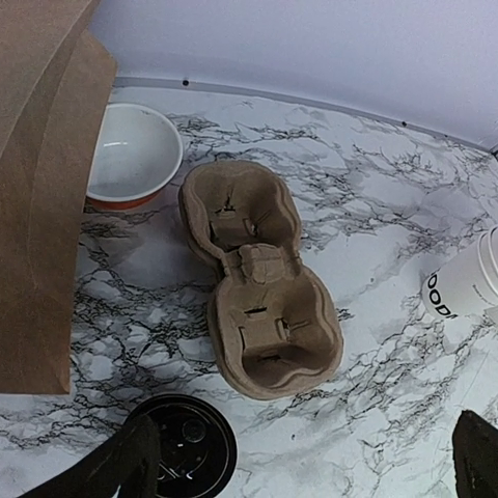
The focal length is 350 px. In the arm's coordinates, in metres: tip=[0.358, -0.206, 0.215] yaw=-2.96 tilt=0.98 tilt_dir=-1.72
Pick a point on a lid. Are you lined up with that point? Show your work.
Lid: at (197, 441)
Going straight down, the gripper lands at: (201, 425)
Error right in the picture ≈ -0.002 m
Error up in the picture ≈ -0.013 m
Picture right, in the arm's axes = (cos(yaw), sin(yaw)) = (cos(-2.96), sin(-2.96)) = (-0.984, -0.181)
Picture up, in the arm's axes = (-sin(yaw), cos(yaw)) = (0.181, -0.984)
Move = error right × picture right + error up × picture up = -0.002 × (-0.984, -0.181) + (-0.013) × (0.181, -0.984) = (0.000, 0.013) m
Target = tip + move = (0.358, -0.206) + (0.000, 0.013) = (0.358, -0.193) m
Distance to move = √(0.000² + 0.013²) = 0.013 m
Lined up (within 0.02 m)? 0.013 < 0.02, so yes
